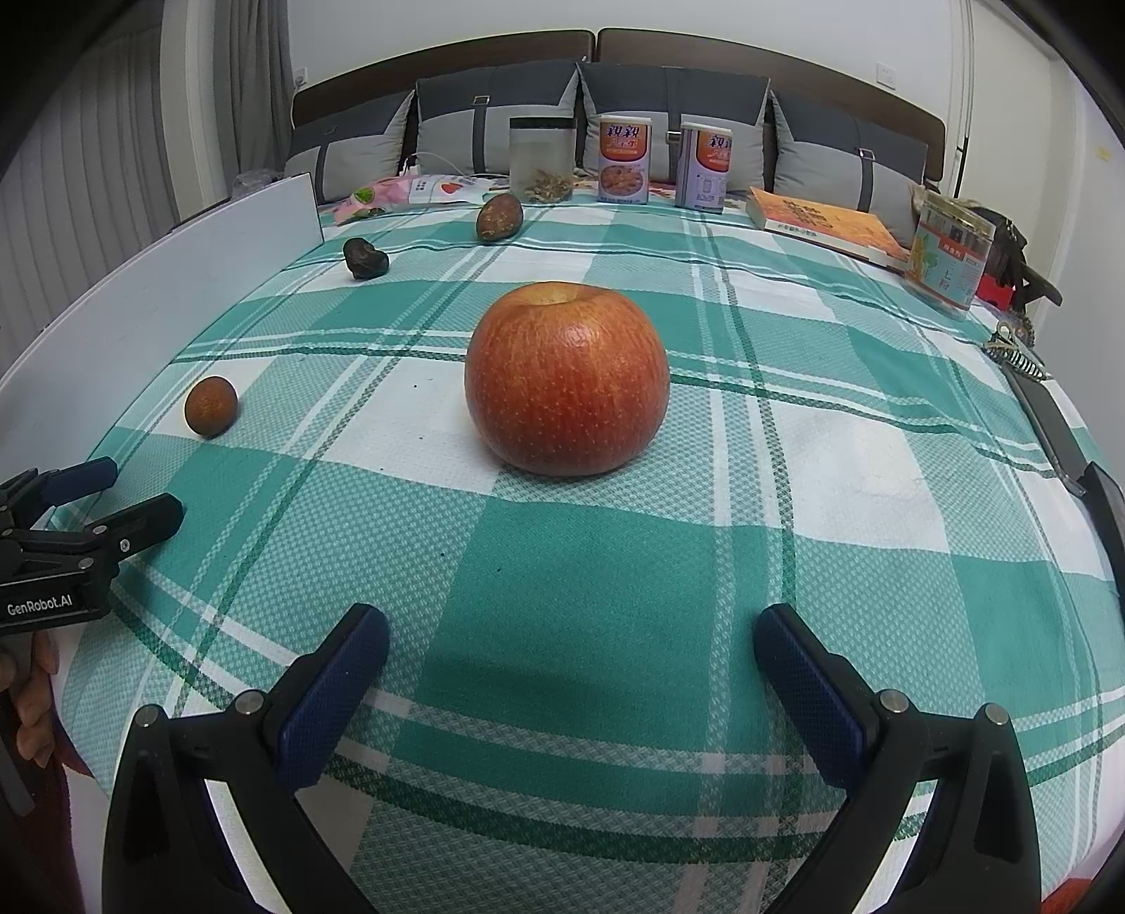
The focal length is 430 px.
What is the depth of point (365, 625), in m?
0.094
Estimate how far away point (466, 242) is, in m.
0.336
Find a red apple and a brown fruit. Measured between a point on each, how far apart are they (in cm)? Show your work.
Red apple: at (564, 363), depth ≈ 11.4 cm
Brown fruit: at (501, 217), depth ≈ 31.8 cm
Offset in the image plane ≈ 20.3 cm
Depth offset = 31.8 - 11.4 = 20.4 cm
Distance = sqrt(offset in the image plane^2 + depth offset^2) = sqrt(20.3^2 + 20.4^2) = 28.8 cm
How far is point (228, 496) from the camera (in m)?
0.140
